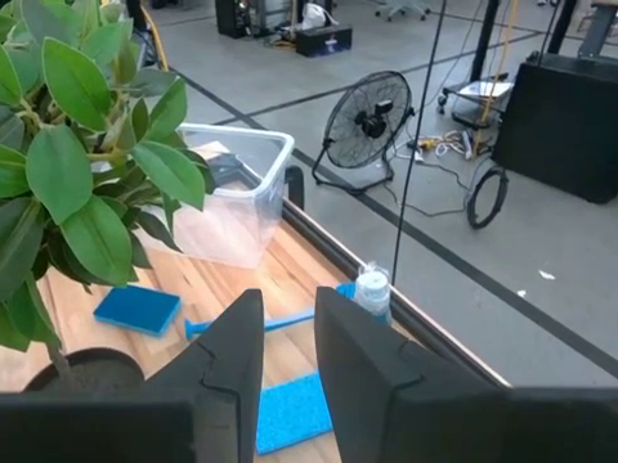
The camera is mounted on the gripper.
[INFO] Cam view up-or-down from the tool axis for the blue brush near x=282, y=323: down
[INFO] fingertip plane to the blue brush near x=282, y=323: 14.2 in
